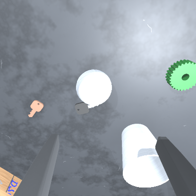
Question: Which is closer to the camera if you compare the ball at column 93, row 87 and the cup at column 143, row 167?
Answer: Between the cup at column 143, row 167 and the ball at column 93, row 87, the nearer to the camera turns out to be the ball.

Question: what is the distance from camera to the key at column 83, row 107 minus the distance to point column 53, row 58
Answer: Measured from the camera, the key at column 83, row 107 sits behind point column 53, row 58 by 4.8 cm.

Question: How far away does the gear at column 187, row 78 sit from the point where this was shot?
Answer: The range from the camera to the gear at column 187, row 78 is 25.5 cm.

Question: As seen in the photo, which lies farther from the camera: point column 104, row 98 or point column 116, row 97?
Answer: Of point column 104, row 98 and point column 116, row 97, the one sitting further away is point column 116, row 97.

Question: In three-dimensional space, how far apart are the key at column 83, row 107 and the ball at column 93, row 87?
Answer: A straight line from the key at column 83, row 107 to the ball at column 93, row 87 would be 8.8 cm long.

